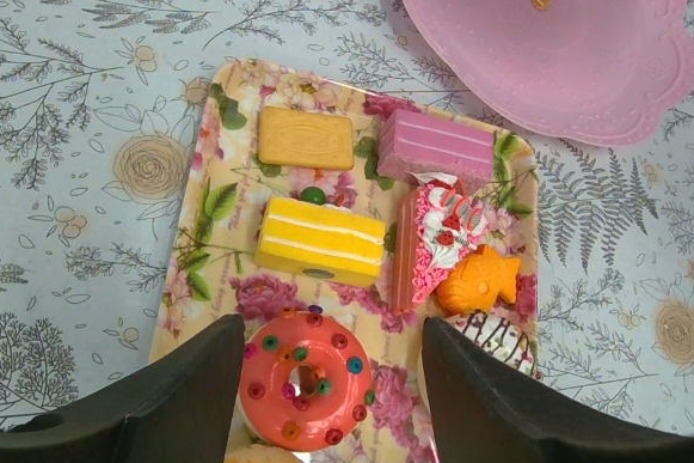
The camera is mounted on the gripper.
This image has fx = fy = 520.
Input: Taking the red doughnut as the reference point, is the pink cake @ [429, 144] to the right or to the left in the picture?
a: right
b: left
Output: a: right
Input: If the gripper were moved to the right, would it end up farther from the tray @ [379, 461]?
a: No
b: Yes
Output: a: No
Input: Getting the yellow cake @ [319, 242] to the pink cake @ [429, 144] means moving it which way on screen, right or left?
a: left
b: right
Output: b: right
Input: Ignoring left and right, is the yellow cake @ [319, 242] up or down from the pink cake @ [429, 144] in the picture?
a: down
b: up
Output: a: down
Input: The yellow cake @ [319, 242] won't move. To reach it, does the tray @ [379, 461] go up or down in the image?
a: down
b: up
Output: b: up
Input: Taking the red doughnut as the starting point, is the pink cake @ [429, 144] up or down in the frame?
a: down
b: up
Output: b: up
